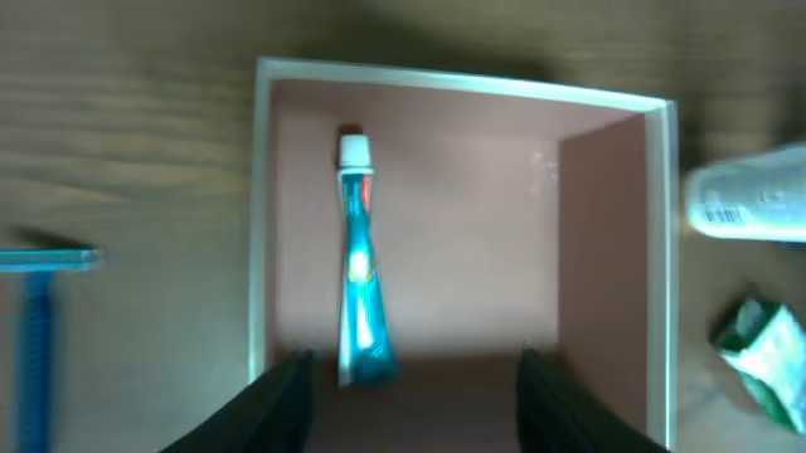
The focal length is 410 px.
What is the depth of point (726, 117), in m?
0.332
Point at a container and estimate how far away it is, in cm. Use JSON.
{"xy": [466, 82], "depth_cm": 18.2}
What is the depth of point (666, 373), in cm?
20.1
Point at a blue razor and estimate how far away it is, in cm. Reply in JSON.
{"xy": [37, 313], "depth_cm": 21.9}
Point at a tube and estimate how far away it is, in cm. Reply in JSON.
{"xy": [357, 290], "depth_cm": 25.0}
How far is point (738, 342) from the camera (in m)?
0.305
